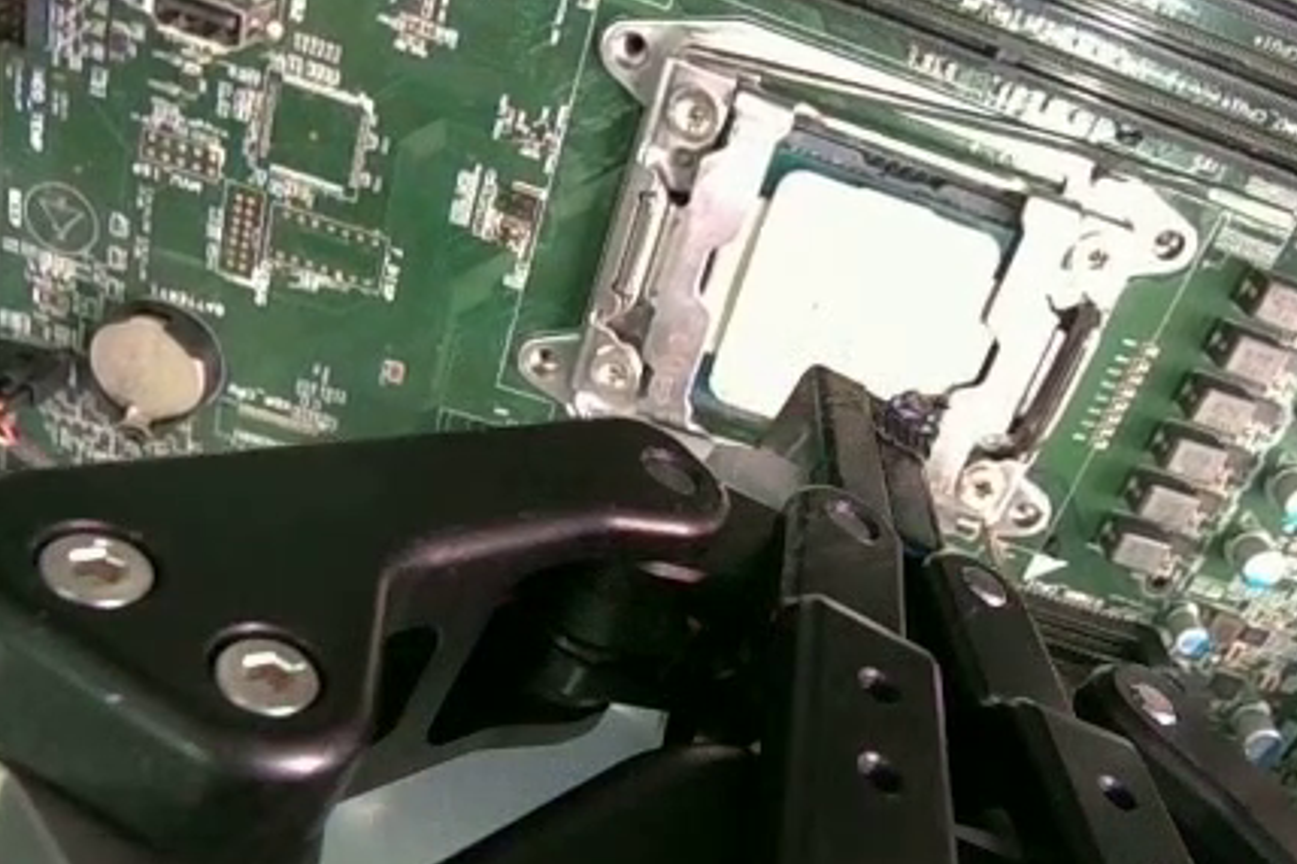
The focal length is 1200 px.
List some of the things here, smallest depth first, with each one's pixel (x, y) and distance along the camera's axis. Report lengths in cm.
silver capacitor: [1186, 632]; 23.3 cm
silver capacitor: [1256, 729]; 24.6 cm

